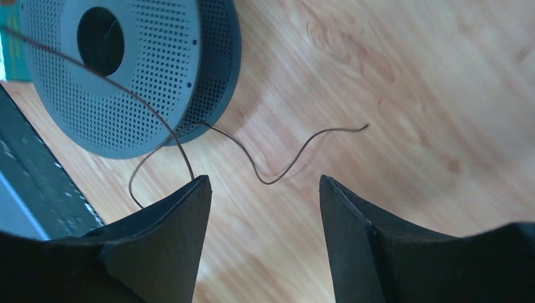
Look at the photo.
### Looking at this photo, what's the depth of the grey spool located at 219,23? A rough figure will do. Reply in plain English.
The range from the camera to the grey spool located at 219,23 is 24 centimeters.

### Need to know: does aligning with the grey spool located at 219,23 require a leftward move of the jaws? (yes/no)
yes

